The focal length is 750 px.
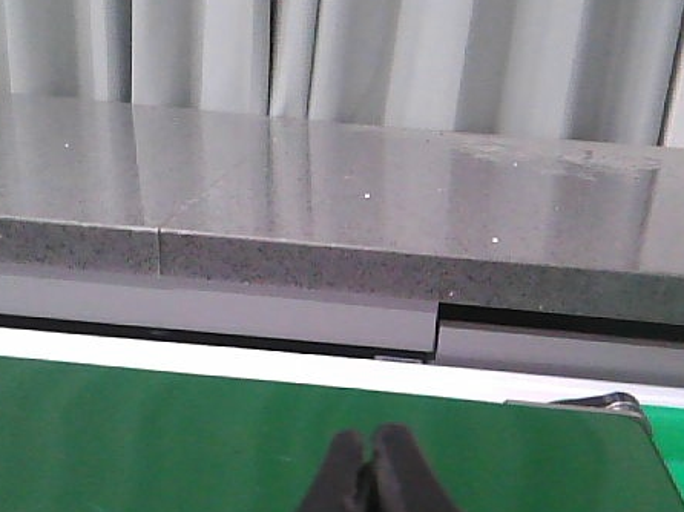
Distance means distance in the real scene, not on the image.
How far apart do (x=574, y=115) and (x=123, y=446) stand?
0.910 meters

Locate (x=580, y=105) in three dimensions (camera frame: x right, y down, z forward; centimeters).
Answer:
(34.5, -21.8, 109.3)

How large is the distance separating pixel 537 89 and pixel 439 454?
2.782 feet

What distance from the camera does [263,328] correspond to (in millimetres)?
616

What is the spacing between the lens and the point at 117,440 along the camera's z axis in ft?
1.179

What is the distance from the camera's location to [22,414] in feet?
1.239

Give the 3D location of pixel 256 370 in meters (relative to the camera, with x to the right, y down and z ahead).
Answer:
(-0.066, 0.088, 0.581)

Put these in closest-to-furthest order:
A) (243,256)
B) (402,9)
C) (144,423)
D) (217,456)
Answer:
(217,456) → (144,423) → (243,256) → (402,9)

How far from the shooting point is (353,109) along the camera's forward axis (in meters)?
1.153

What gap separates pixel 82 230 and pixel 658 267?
17.37 inches

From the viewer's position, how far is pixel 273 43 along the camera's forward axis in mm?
1119

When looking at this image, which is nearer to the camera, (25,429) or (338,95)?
(25,429)

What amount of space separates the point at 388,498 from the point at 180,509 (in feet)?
0.814

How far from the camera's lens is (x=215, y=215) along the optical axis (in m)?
0.631

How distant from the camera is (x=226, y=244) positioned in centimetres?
58.2

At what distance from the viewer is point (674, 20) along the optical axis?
1.059m

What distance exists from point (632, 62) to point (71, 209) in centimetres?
82.5

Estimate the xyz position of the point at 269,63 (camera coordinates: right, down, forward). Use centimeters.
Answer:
(-10.7, -28.4, 113.4)

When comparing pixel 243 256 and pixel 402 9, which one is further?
pixel 402 9

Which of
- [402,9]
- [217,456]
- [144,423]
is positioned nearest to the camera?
[217,456]

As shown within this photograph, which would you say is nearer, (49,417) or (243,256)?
(49,417)

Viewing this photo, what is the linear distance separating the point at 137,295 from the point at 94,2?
0.660m

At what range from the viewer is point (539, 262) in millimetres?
566
